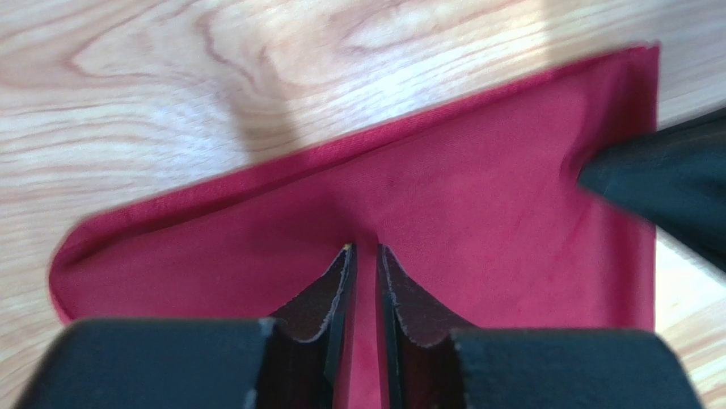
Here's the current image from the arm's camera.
L/R of the cloth at (447, 185) w.r.t. gripper: right
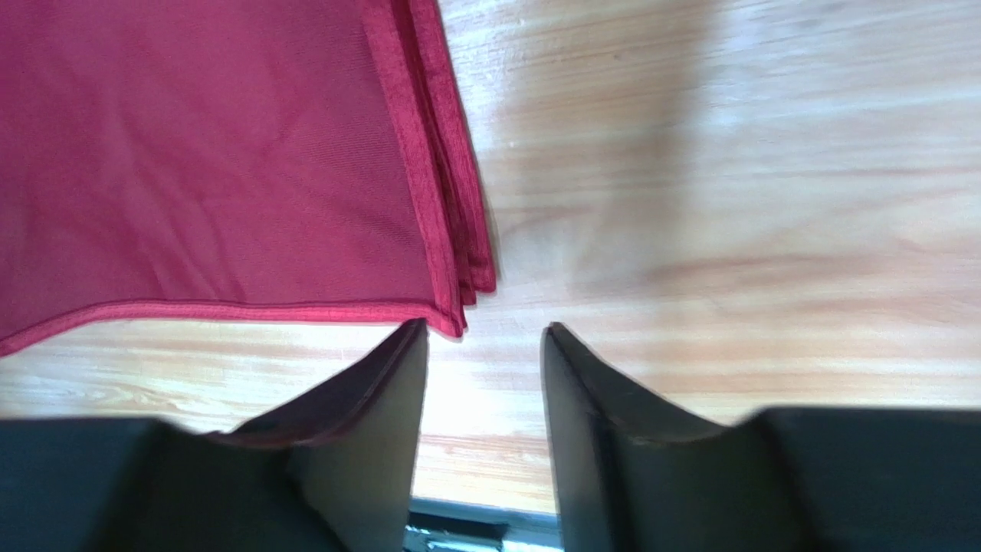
L/R of the cloth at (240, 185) w.r.t. gripper: left
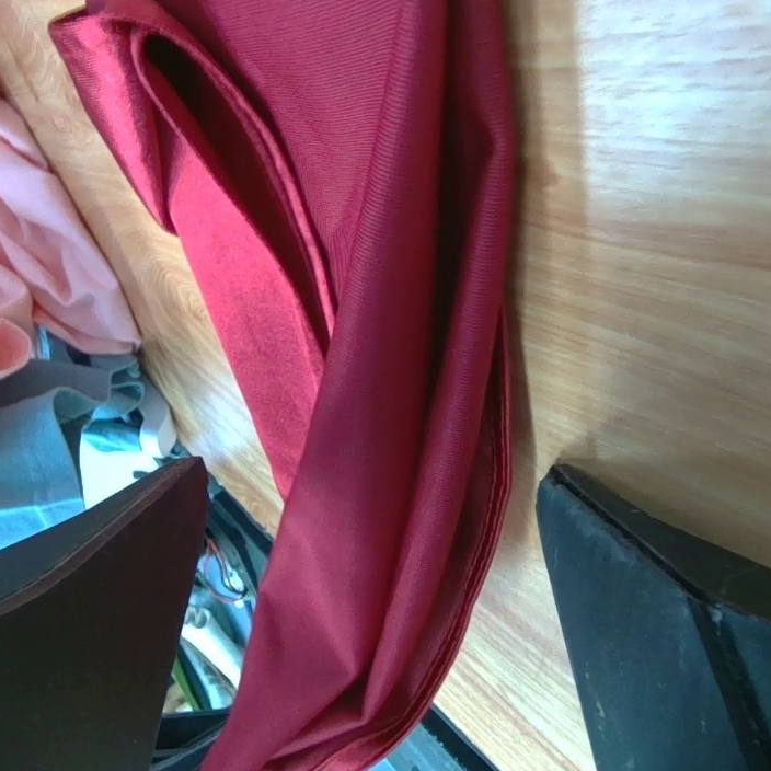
L/R of the cloth at (302, 118) w.r.t. gripper: left
